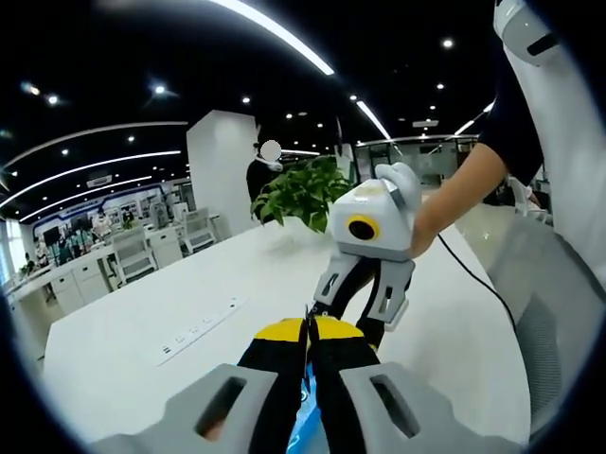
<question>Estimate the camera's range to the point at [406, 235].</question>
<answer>It's 0.15 metres away.</answer>
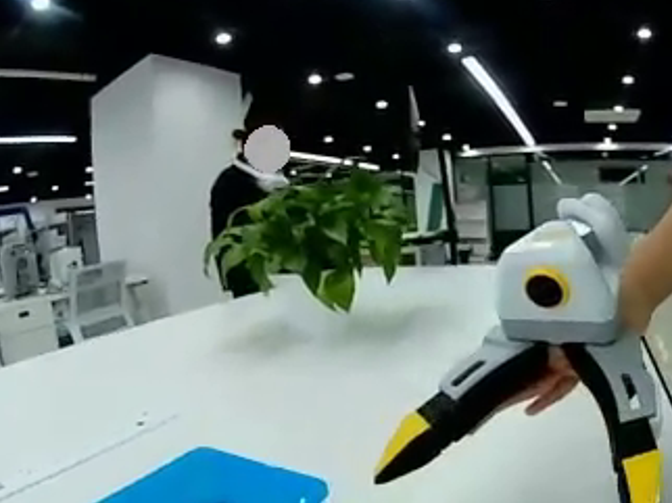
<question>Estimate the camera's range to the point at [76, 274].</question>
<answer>It's 2.49 metres away.</answer>
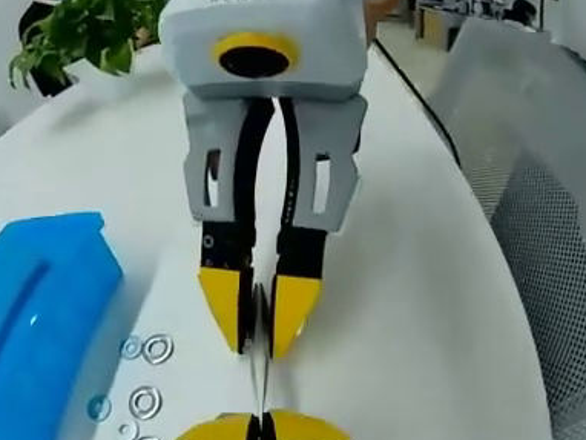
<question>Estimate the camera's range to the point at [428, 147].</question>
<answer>It's 0.33 metres away.</answer>
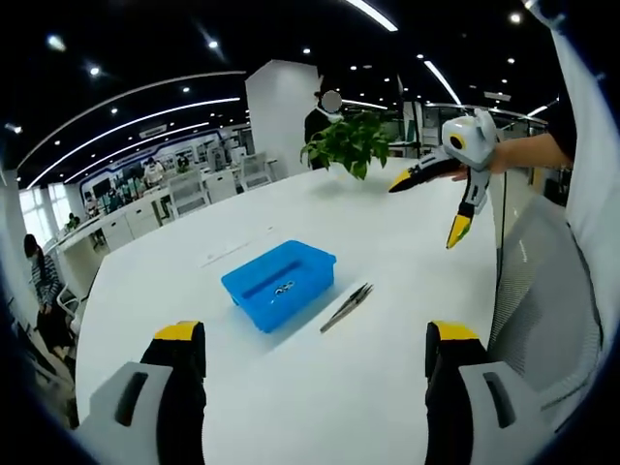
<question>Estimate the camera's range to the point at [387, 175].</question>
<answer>It's 1.11 metres away.</answer>
